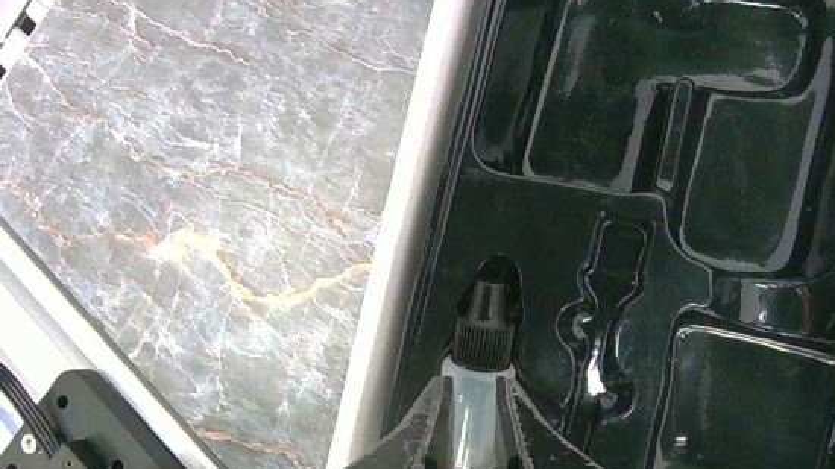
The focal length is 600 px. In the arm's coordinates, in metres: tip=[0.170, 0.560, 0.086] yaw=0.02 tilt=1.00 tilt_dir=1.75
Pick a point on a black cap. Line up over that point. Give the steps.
Black cap: pixel (483, 342)
Going straight down, the gripper lands at: (487, 391)
Offset right in the picture ≈ -0.001 m
Offset up in the picture ≈ 0.014 m
Picture right, in the arm's axes = (cos(yaw), sin(yaw)) = (cos(0.02), sin(0.02)) = (1.000, 0.020)
Picture up, in the arm's axes = (-sin(yaw), cos(yaw)) = (-0.020, 1.000)
Move = offset right * picture right + offset up * picture up = -0.001 * (1.000, 0.020) + 0.014 * (-0.020, 1.000) = (-0.001, 0.014) m
Target = tip + move = (0.170, 0.560) + (-0.001, 0.014) = (0.169, 0.574) m
Length of the move = sqrt((-0.001)^2 + 0.014^2) = 0.014 m
Lined up before the move (within 0.02 m)? 0.014 < 0.02, so yes
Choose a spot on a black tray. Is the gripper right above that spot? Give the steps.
Black tray: pixel (759, 399)
Going straight down, the gripper lands at: (487, 391)
Offset right in the picture ≈ 0.070 m
Offset up in the picture ≈ -0.002 m
Picture right, in the arm's axes = (cos(yaw), sin(yaw)) = (cos(0.02), sin(0.02)) = (1.000, 0.020)
Picture up, in the arm's axes = (-sin(yaw), cos(yaw)) = (-0.020, 1.000)
Move = offset right * picture right + offset up * picture up = 0.070 * (1.000, 0.020) + (-0.002) * (-0.020, 1.000) = (0.070, -0.001) m
Target = tip + move = (0.170, 0.560) + (0.070, -0.001) = (0.240, 0.559) m
Length of the move = sqrt(0.070^2 + (-0.001)^2) = 0.070 m
Lined up (within 0.02 m)? 0.070 >= 0.02, so no
